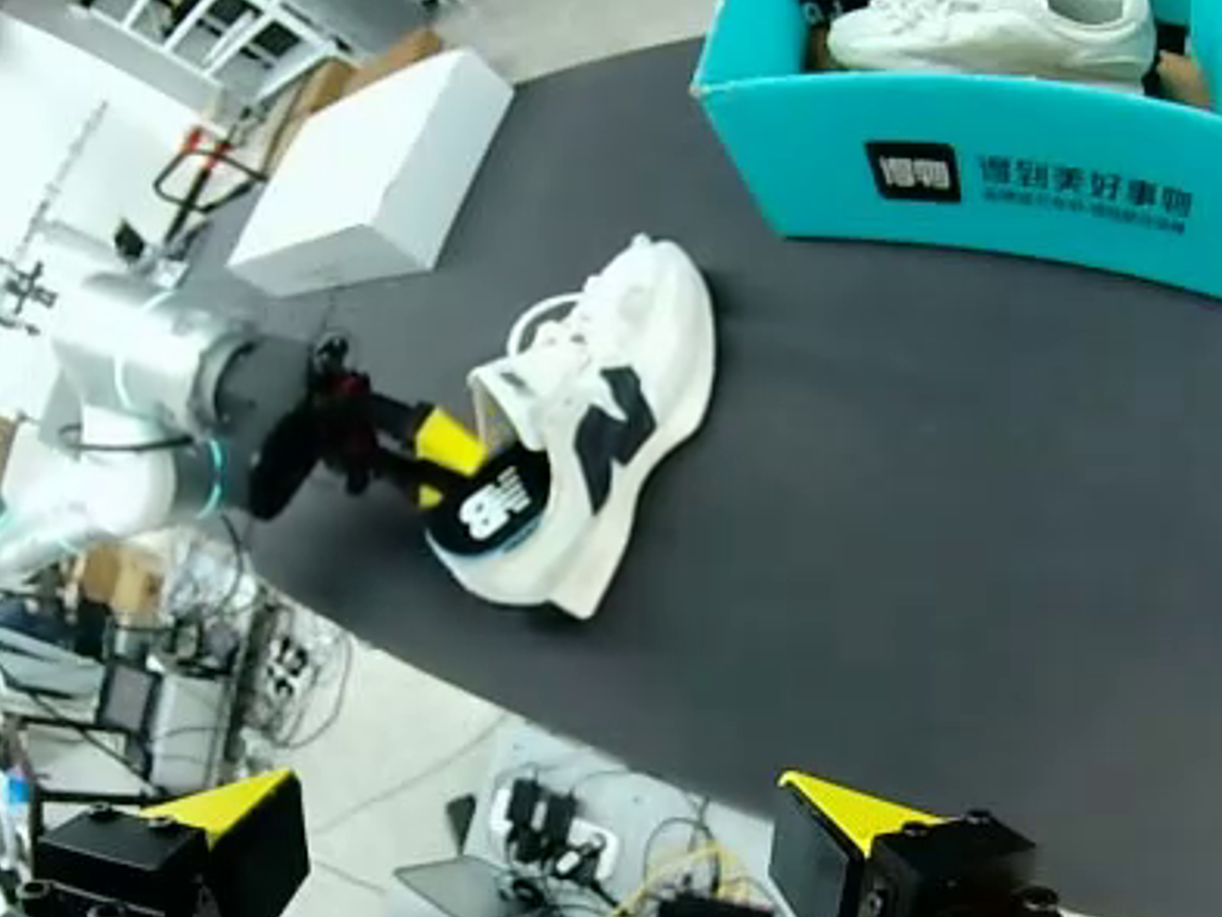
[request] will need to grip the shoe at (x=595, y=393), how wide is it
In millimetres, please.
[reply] About 136 mm
